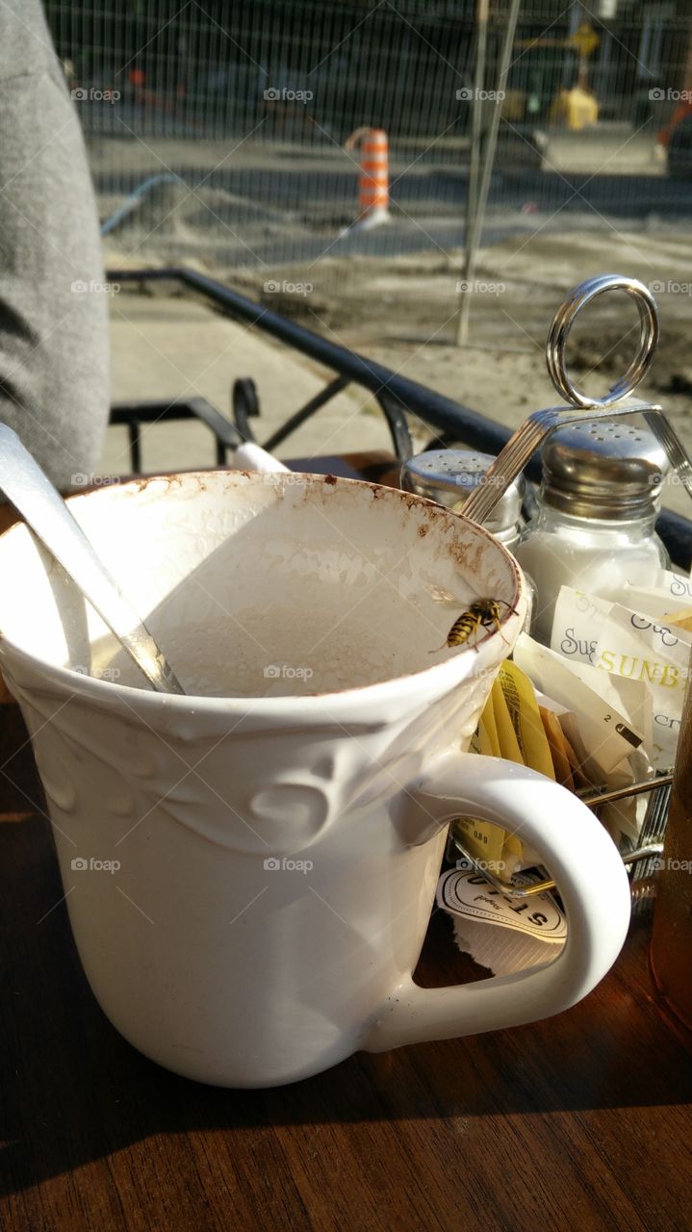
**Question:** need width of the tea bag tag located at (501, 922)
Report lengths in cm.
**Answer:** About 3.8 centimetres.

**Question:** the perforated metal shaker lid located at (603, 470) or the tea bag tag located at (501, 922) nearer to camera
**Answer:** The tea bag tag.

**Question:** Determine the physical width of the glass pepper shaker located at (594, 515). Report lengths in cm.
**Answer:** About 4.4 centimetres.

**Question:** Before I go further, how long is the yellow sweetener packet located at (511, 744) (cm)?
**Answer:** About 5.7 centimetres.

**Question:** which of the yellow sweetener packet located at (511, 744) and the glass pepper shaker located at (594, 515) does the camera see from farther away
**Answer:** The glass pepper shaker.

**Question:** Could you tell me how far apart the perforated metal shaker lid located at (603, 470) and the tea bag tag located at (501, 922) really are (cm)?
**Answer:** About 15.3 centimetres.

**Question:** How about the white paper packet located at (631, 654), does it exceed 5 centimetres across? (yes/no)
**Answer:** No.

**Question:** Can you estimate how far the white paper packet located at (631, 654) is from the glass pepper shaker located at (594, 515) (cm)?
**Answer:** About 6.0 centimetres.

